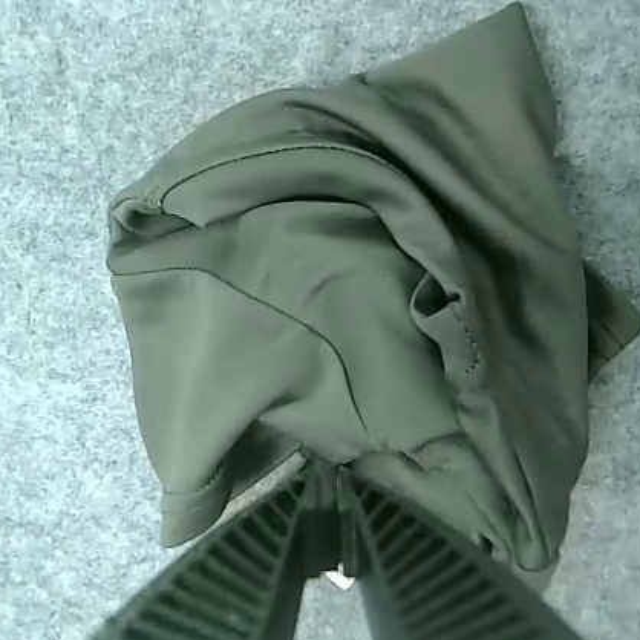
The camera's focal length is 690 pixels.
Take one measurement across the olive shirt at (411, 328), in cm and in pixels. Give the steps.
True span ≈ 16.8 cm
Edges: (140, 426), (587, 265)
Span in pixels = √((587 − 140)² + (426 − 265)²) = 475 px
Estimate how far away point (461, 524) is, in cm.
19.3
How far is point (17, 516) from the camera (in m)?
0.277
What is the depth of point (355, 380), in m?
0.201
